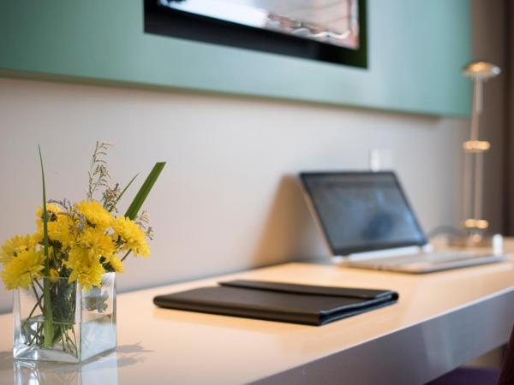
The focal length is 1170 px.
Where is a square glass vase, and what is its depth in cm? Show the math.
Location: (64, 320)
Edge pixels: (14, 328), (115, 311)
Apparent size = sqrt((115 - 14)^2 + (328 - 311)^2) = 102 px
Physical size: about 11.2 cm
Depth = focal length * physical size / apparent size = 1170 * 11.2 / 102 = 128.5 cm
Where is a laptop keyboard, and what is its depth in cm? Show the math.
Location: (426, 258)
Edge pixels: (362, 262), (487, 255)
Apparent size = sqrt((487 - 362)^2 + (262 - 255)^2) = 125 px
Physical size: about 20.7 cm
Depth = focal length * physical size / apparent size = 1170 * 20.7 / 125 = 193.8 cm
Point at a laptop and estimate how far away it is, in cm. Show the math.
Location: (377, 225)
Edge pixels: (301, 184), (505, 259)
Apparent size = sqrt((505 - 301)^2 + (259 - 184)^2) = 217 px
Physical size: about 37.4 cm
Depth = focal length * physical size / apparent size = 1170 * 37.4 / 217 = 201.6 cm
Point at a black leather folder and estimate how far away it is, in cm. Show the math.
Location: (278, 300)
Edge pixels: (153, 299), (393, 302)
Apparent size = sqrt((393 - 153)^2 + (302 - 299)^2) = 240 px
Physical size: about 31.2 cm
Depth = focal length * physical size / apparent size = 1170 * 31.2 / 240 = 152.1 cm
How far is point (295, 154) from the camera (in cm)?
199.8
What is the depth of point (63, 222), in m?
1.292
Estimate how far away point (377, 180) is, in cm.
211.5
